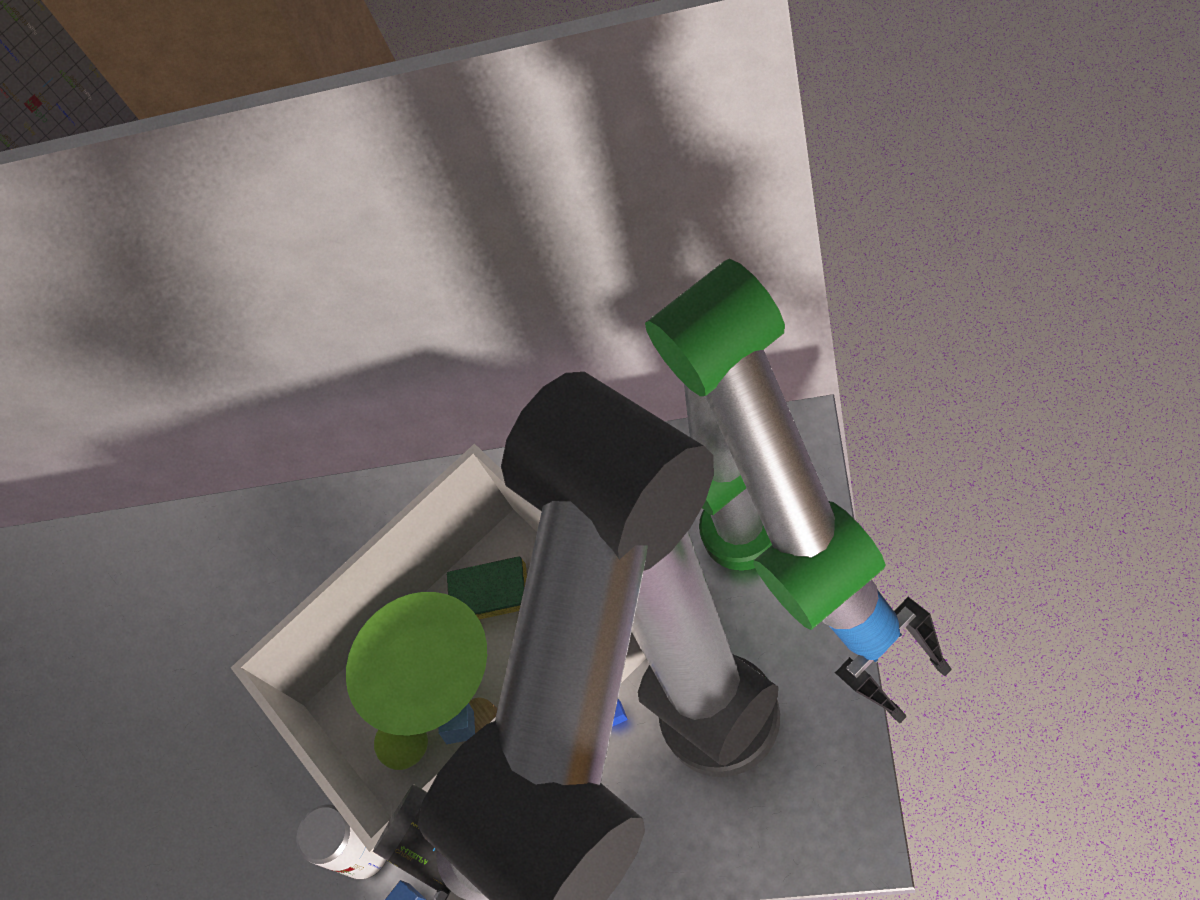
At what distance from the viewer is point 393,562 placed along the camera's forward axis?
4.942 feet

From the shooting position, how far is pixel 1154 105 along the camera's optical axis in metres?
2.669

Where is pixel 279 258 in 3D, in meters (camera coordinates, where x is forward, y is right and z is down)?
(1.461, -0.397, -0.237)

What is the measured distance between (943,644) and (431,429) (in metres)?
1.062

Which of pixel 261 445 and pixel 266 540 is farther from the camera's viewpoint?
pixel 261 445

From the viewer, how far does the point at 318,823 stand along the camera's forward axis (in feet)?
4.448

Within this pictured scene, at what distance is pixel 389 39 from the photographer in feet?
11.188

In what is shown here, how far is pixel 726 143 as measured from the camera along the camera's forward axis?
131.9 cm

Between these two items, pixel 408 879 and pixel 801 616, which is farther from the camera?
pixel 408 879

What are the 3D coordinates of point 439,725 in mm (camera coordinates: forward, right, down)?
(1404, -191, 328)

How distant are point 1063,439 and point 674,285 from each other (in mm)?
1171

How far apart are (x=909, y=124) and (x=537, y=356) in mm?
1544

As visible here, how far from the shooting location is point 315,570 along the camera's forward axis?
5.447 feet

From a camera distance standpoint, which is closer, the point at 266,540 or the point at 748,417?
the point at 748,417

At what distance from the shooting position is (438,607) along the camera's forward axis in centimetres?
148.9

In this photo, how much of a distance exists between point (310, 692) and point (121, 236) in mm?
622

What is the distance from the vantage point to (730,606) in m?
1.487
